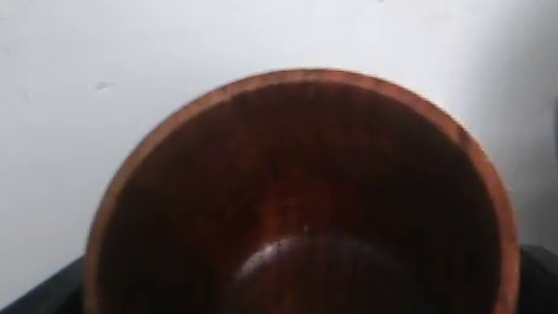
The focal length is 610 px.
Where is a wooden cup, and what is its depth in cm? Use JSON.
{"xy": [303, 279], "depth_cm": 14.5}
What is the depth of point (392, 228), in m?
0.136
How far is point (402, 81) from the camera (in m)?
0.216
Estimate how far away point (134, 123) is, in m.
0.218
